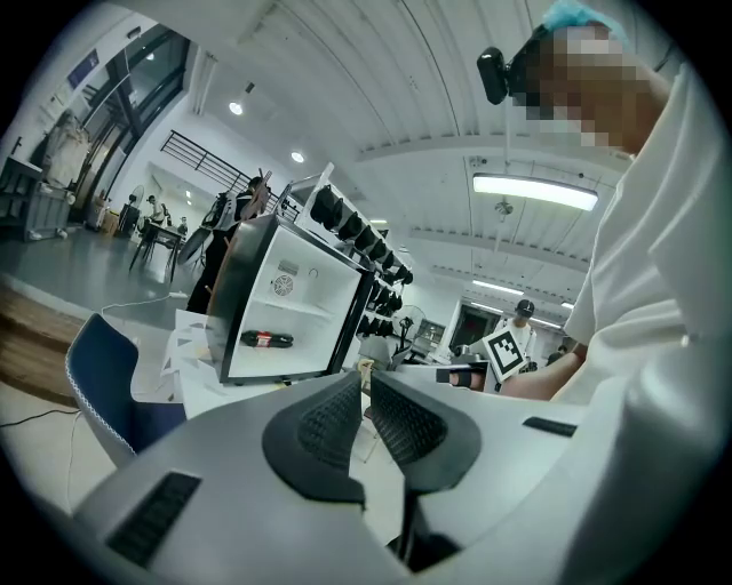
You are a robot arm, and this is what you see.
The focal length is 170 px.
**How far into the scene is the bottle seen at (264, 341), counting from the camera?**
0.56 meters

**Depth reading at the spot at (295, 254)?**
0.62 meters

**How far back from the lens is the spot at (500, 249)?**
2.42 meters

**Based on this photo, what's the distance between the spot at (394, 393) and the bottle seen at (264, 341)?**
0.62 meters

**Depth of the spot at (428, 337) from the viewer?**
5.05 meters

**depth of the spot at (384, 333)**
2.34 meters

